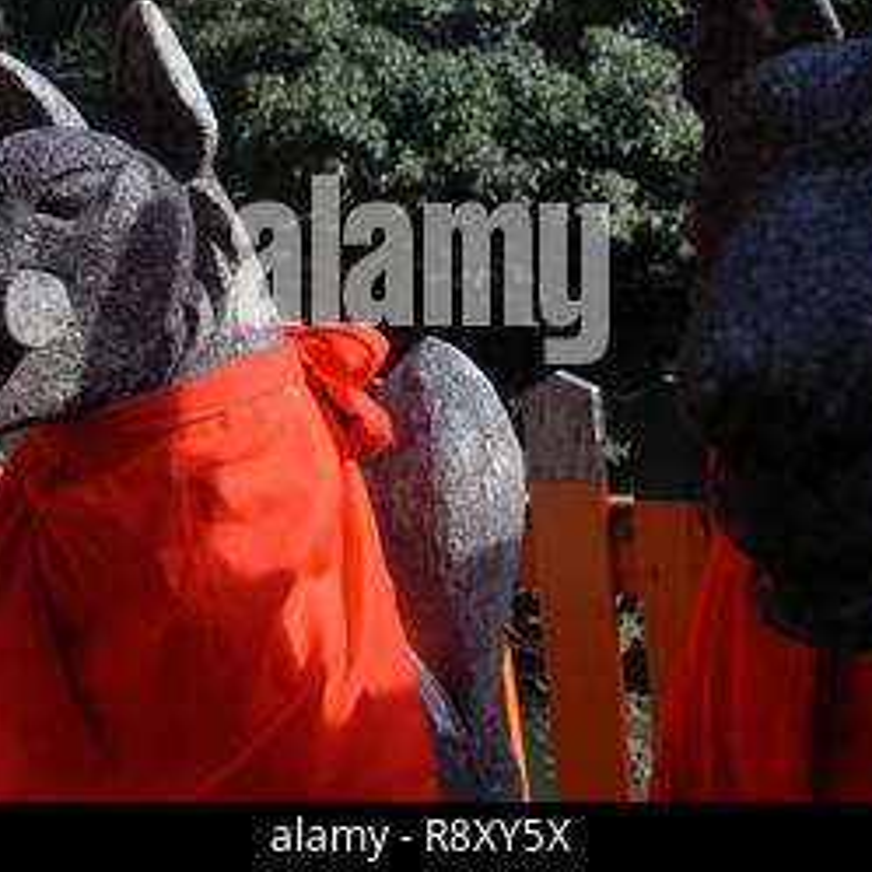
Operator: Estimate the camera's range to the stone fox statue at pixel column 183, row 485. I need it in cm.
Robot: ~112.1 cm
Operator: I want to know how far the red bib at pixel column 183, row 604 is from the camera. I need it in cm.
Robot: ~110.6 cm
